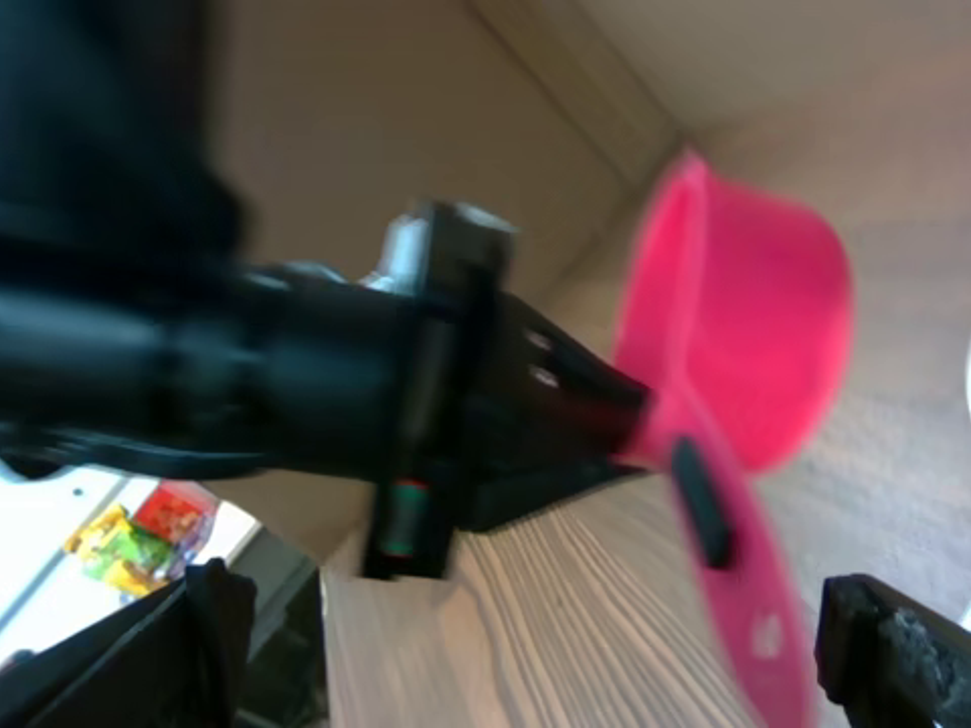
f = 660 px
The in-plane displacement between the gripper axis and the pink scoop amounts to 4.9 centimeters right and 1.6 centimeters up.
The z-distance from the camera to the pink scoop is 16.2 centimeters.
